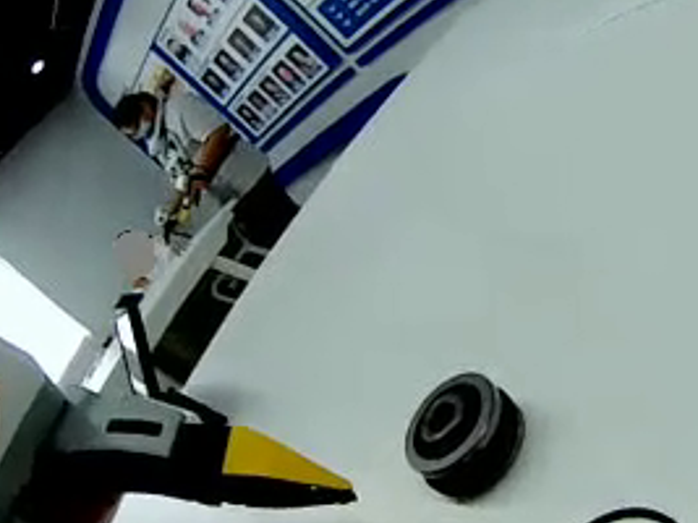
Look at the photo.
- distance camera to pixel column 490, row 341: 9.2 inches.
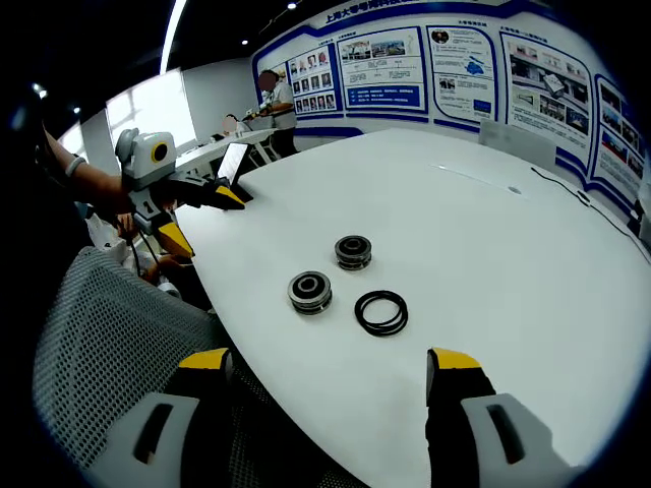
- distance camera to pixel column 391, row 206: 13.4 inches.
